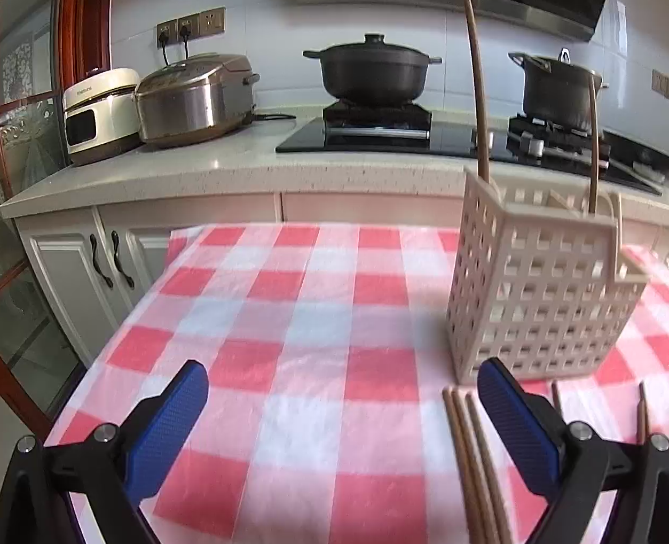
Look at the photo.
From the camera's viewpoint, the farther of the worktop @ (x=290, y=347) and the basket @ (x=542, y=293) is the worktop.
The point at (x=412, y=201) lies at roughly 451 millimeters from the camera.
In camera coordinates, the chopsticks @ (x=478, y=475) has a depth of 166 millimeters.
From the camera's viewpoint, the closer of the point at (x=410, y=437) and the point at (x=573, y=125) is the point at (x=410, y=437).
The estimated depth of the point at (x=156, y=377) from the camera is 246 millimeters.
